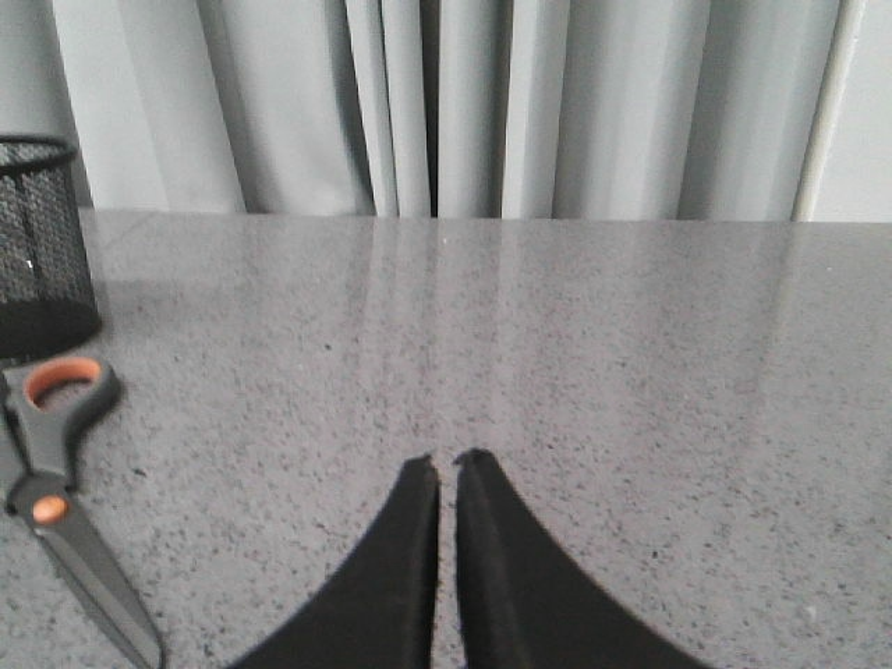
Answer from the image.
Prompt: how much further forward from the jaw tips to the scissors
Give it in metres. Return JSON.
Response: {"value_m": 0.143}

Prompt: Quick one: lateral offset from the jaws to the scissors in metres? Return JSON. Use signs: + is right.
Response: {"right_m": -0.161}

